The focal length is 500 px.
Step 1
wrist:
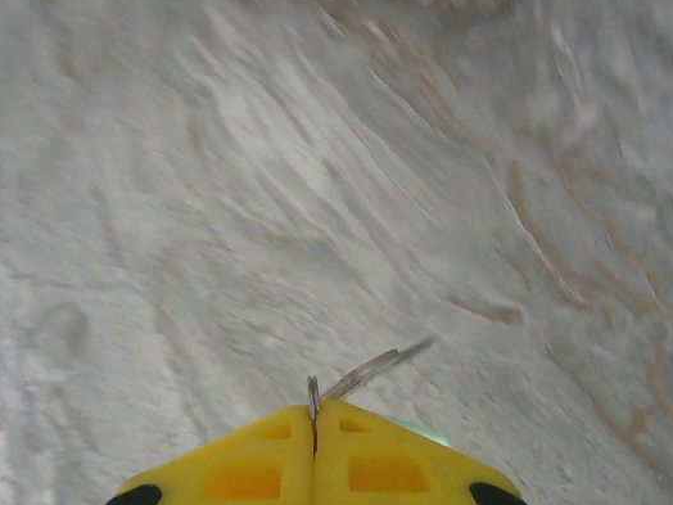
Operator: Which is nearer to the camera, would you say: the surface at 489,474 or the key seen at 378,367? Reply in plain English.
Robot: The nearer to the camera, of the surface at 489,474 and the key seen at 378,367, is the surface at 489,474.
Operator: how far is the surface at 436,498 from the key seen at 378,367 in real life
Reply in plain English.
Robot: As the crow flies, the key seen at 378,367 to the surface at 436,498 is 0.114 m.
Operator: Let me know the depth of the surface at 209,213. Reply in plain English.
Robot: From the look of it, the surface at 209,213 is 0.206 m from the camera.
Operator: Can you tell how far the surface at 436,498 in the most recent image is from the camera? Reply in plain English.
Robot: Relative to the camera, the surface at 436,498 in the most recent image sits at a depth of 0.062 m.
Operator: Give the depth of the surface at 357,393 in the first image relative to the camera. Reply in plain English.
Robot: The surface at 357,393 in the first image has a depth from the camera of 0.177 m.
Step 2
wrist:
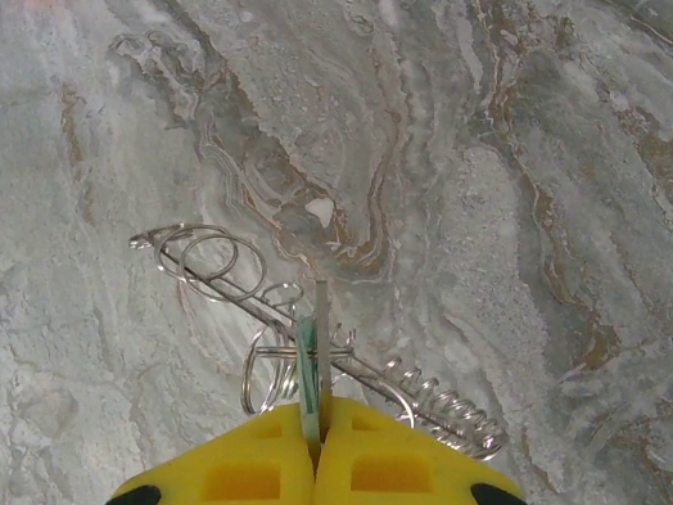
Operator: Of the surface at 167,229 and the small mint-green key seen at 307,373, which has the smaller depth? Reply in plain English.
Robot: The nearer to the camera, of the surface at 167,229 and the small mint-green key seen at 307,373, is the small mint-green key seen at 307,373.
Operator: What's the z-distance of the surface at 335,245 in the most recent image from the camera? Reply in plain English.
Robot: The z-distance from the camera to the surface at 335,245 in the most recent image is 0.343 m.
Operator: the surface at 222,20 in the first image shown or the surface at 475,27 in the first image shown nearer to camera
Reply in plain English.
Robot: Measured from the camera, the closer of the surface at 222,20 in the first image shown and the surface at 475,27 in the first image shown is the surface at 475,27 in the first image shown.
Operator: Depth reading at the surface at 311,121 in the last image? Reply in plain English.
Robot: The camera is separated from the surface at 311,121 in the last image by 0.370 m.
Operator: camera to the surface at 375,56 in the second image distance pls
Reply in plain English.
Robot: The photo places the surface at 375,56 in the second image at a depth of 0.385 m.
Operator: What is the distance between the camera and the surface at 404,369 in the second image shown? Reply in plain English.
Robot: The z-distance from the camera to the surface at 404,369 in the second image shown is 0.320 m.
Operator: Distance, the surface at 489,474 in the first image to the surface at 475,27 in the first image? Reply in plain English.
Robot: The distance separating the surface at 489,474 in the first image and the surface at 475,27 in the first image is roughly 0.164 m.
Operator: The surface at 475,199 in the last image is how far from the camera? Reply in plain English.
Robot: The range from the camera to the surface at 475,199 in the last image is 0.352 m.
